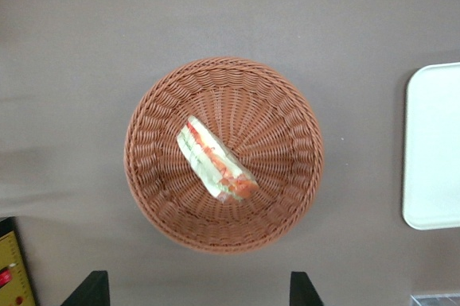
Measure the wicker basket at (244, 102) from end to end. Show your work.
Actual size ≈ 29.1 cm
Endpoints: (154, 85), (293, 224)
Apparent size = √((293 - 154)² + (224 - 85)²) = 197 px
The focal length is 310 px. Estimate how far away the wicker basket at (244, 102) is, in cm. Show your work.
Distance from the camera = focal length · actual size / apparent size = 310 · 29.1 / 197 = 45.8 cm
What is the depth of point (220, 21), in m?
0.47
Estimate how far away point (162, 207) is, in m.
0.50
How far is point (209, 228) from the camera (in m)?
0.51
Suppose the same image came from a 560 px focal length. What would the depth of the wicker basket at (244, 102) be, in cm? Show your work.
Distance from the camera = focal length · actual size / apparent size = 560 · 29.1 / 197 = 82.7 cm
